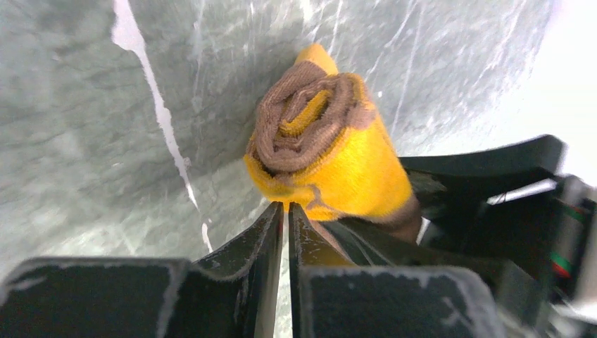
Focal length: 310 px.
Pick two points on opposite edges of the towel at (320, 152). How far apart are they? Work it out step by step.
True size ~ 6.6 cm
Edges: (256, 185), (382, 122)
Size in the image = sqrt((382 - 256)**2 + (185 - 122)**2) = 141 px
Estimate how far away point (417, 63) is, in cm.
25.9
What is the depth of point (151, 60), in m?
0.12
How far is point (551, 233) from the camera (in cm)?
12.2
